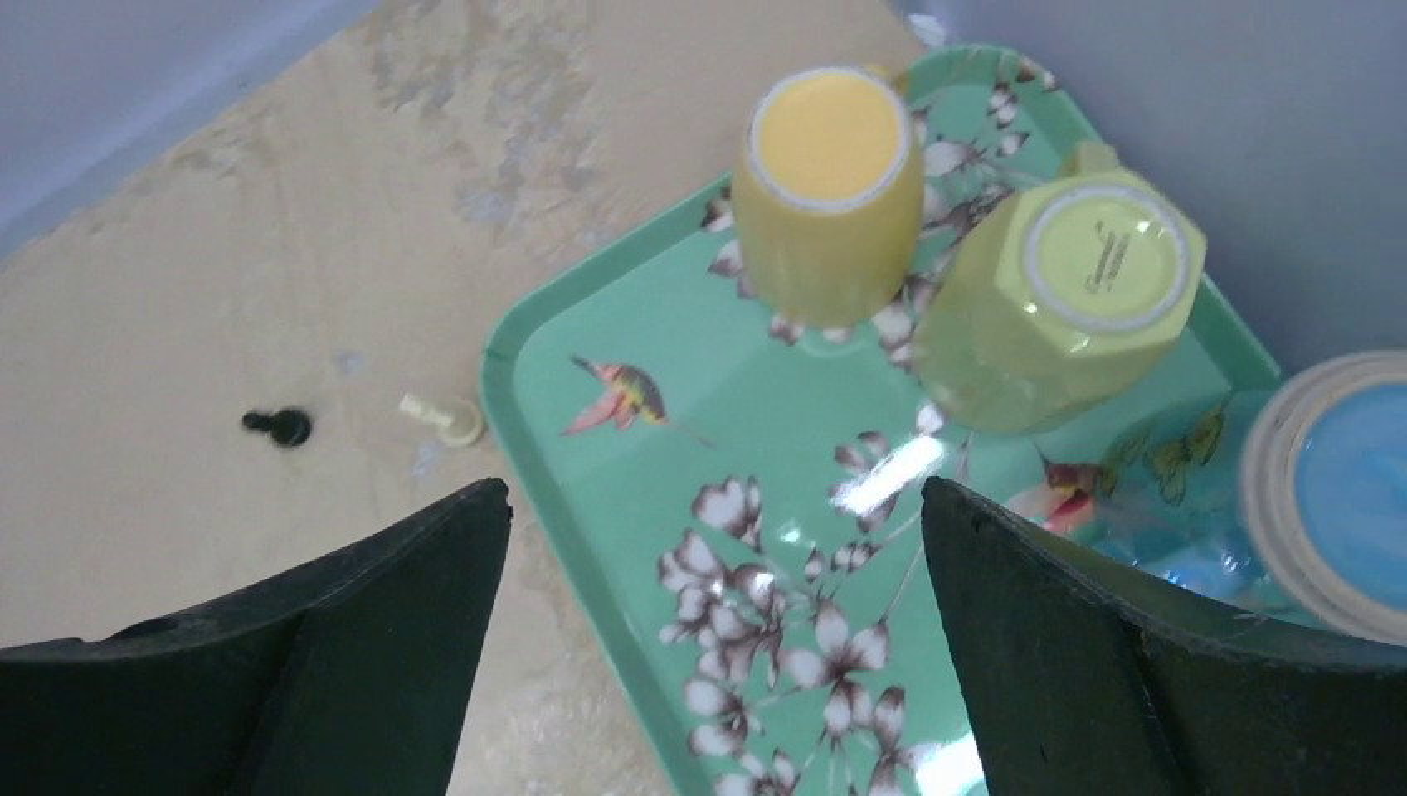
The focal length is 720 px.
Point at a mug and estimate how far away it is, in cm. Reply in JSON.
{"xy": [828, 174], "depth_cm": 24.3}
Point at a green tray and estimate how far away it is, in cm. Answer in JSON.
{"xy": [754, 596], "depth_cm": 32.4}
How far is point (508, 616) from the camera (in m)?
0.34
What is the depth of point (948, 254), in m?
0.34
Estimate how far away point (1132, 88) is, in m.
0.30
